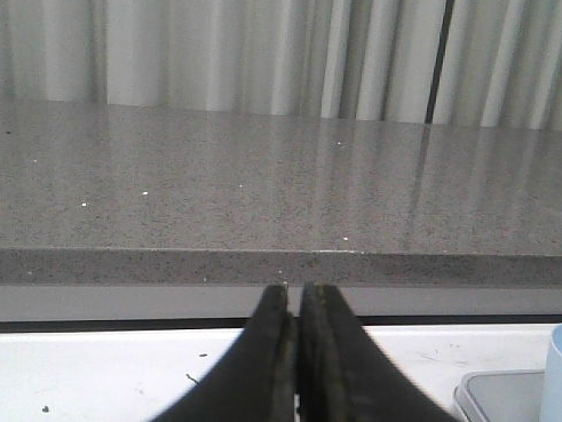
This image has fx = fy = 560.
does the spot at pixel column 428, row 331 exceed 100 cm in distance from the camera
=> no
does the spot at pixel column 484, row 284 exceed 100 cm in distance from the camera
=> no
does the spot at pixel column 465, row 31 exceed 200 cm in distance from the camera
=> no
